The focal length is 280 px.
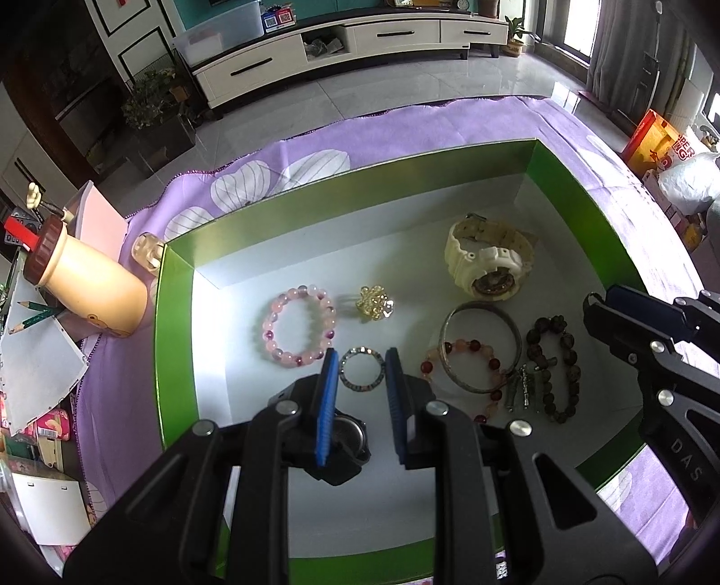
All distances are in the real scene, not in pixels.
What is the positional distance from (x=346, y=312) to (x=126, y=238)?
1.087 feet

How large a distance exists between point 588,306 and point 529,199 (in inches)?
4.59

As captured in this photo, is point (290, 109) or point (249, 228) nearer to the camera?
point (249, 228)

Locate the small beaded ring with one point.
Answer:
(361, 370)

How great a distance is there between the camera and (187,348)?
0.15m

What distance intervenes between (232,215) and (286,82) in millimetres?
1610

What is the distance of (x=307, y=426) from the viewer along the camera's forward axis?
0.247 ft

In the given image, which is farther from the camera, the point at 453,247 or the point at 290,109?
the point at 290,109

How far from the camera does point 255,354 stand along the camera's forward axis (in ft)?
0.61

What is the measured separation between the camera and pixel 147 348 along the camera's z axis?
0.657ft

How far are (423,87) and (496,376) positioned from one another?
1.50 metres

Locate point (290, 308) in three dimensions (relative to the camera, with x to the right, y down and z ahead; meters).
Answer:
(-0.051, 0.017, 0.197)

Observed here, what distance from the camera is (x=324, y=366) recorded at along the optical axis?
0.349 feet

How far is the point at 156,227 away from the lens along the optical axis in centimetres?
26.3

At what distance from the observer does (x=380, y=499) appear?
0.13 meters

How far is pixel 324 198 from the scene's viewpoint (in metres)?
0.16

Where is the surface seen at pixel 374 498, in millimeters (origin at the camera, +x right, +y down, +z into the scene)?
(9, 133, 135)

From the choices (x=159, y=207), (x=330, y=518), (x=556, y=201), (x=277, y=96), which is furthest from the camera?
(x=277, y=96)
